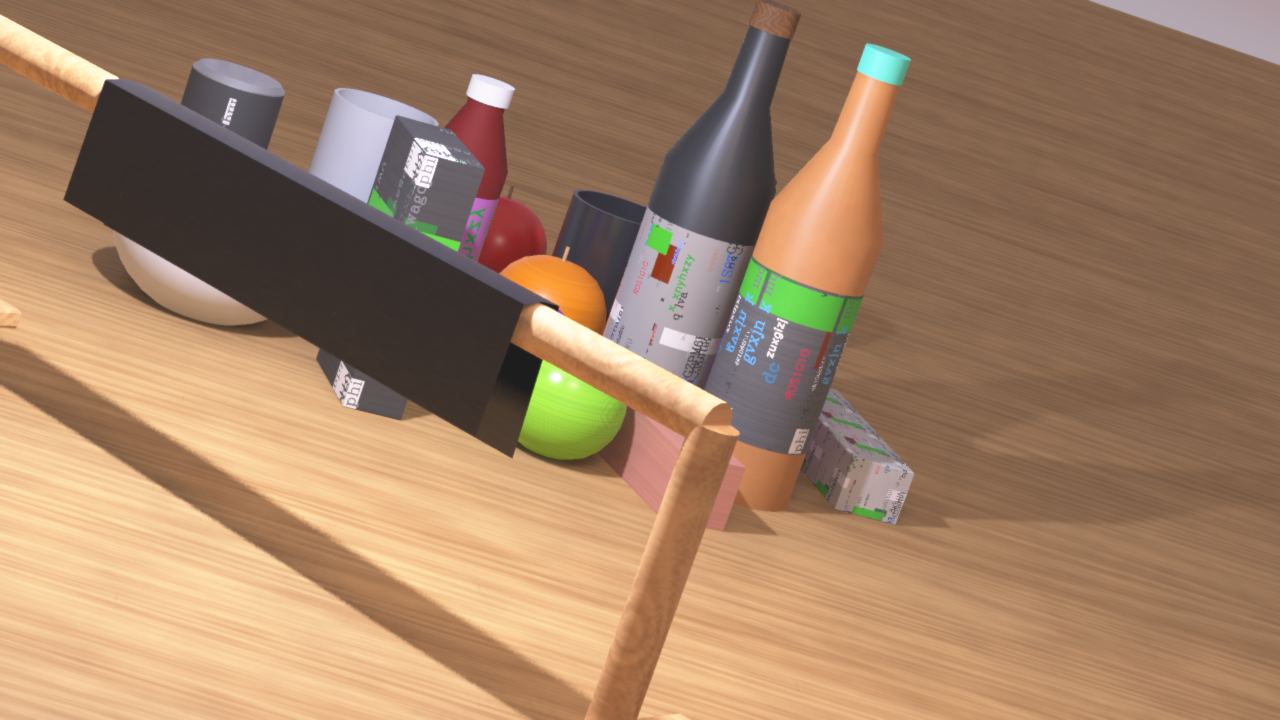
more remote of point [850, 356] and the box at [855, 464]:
point [850, 356]
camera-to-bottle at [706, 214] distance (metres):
2.14
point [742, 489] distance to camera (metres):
2.13
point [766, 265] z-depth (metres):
2.11
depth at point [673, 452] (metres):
2.05
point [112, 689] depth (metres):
1.48
